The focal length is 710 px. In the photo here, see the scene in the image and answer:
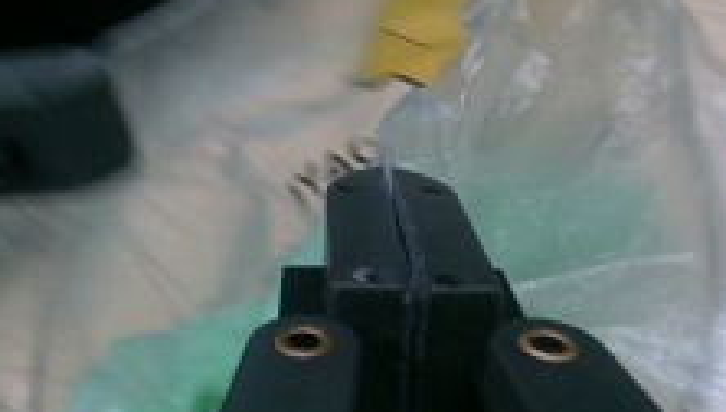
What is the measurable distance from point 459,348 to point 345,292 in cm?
1.4

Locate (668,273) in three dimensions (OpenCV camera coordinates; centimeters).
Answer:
(11.2, 2.4, 27.2)

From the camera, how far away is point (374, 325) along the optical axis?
0.265ft

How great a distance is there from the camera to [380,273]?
0.083 meters

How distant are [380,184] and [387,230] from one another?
32 millimetres

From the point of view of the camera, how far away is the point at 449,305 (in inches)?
3.11

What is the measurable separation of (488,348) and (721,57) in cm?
33.5

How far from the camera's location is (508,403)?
0.229 ft

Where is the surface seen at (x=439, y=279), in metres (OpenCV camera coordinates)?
(0.008, 0.008, 0.081)

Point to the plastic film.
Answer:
(606, 109)

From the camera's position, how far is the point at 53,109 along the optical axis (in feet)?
0.411

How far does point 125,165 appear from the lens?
13.7 centimetres

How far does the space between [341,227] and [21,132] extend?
7.0 centimetres

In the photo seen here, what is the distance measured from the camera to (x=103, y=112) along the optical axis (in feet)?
0.430

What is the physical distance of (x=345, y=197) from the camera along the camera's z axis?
0.371 feet
